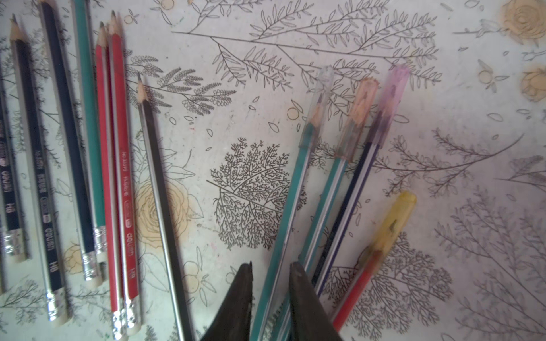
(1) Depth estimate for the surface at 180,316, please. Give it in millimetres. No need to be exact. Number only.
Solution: 110
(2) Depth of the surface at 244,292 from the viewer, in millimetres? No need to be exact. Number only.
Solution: 75
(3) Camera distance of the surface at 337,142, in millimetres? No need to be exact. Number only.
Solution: 118
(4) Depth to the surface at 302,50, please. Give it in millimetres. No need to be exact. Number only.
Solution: 121
